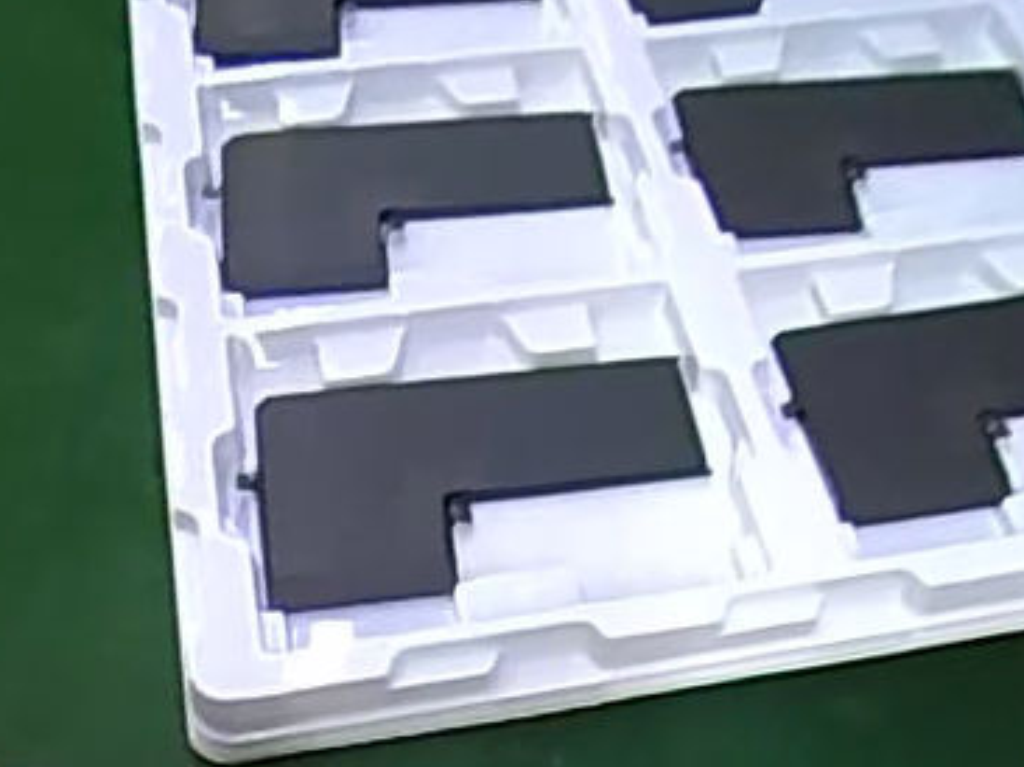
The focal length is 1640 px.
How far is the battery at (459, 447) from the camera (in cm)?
39.4
